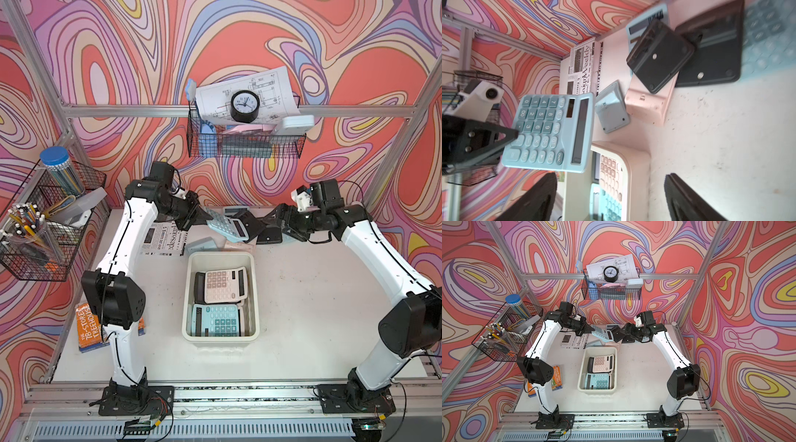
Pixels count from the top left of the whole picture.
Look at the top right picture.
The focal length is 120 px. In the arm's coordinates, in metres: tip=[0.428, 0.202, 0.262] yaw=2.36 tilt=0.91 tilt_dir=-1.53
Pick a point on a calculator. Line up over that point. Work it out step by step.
Calculator: at (549, 132)
Going straight down, the gripper lands at: (690, 144)
Gap right in the image: about -0.150 m
Gap up in the image: about 0.027 m
Image right, in the arm's axes = (cos(yaw), sin(yaw)) = (cos(2.36), sin(2.36)) = (-0.710, 0.704)
Image up, in the arm's axes = (-sin(yaw), cos(yaw)) = (-0.704, -0.710)
Move = gap right * image right + gap up * image up = -0.150 * (-0.710, 0.704) + 0.027 * (-0.704, -0.710) = (0.087, -0.125) m
Goal = tip + move = (0.428, 0.202) + (0.087, -0.125) = (0.515, 0.077) m
Length of the move = sqrt(0.087^2 + (-0.125)^2) = 0.152 m
Lined up already (within 0.02 m)? 0.152 >= 0.02, so no
